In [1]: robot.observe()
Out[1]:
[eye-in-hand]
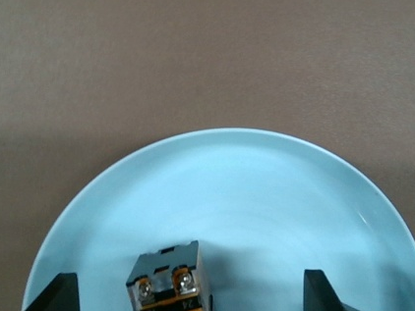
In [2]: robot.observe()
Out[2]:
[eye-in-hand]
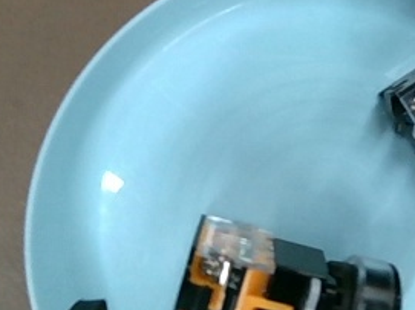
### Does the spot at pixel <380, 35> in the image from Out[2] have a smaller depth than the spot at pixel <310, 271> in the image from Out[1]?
No

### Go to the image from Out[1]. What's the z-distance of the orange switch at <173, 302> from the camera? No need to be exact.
Approximately 0.16 metres

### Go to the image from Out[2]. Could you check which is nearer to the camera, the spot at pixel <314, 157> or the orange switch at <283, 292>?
The orange switch at <283, 292>

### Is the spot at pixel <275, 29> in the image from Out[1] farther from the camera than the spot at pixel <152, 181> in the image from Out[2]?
No

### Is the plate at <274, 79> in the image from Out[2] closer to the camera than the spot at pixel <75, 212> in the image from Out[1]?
No

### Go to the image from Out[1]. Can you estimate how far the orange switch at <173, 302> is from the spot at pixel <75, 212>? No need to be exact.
Approximately 0.06 metres

